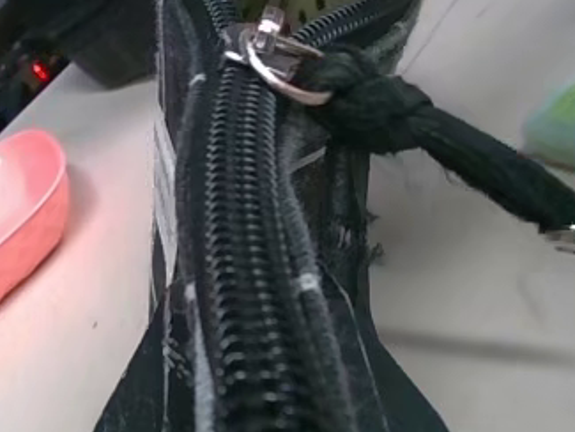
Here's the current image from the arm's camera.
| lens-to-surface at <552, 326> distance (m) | 0.157 |
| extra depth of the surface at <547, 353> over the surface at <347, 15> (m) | 0.050 |
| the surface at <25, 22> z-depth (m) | 0.448 |
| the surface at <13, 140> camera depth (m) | 0.409 |
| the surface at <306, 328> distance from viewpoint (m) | 0.061 |
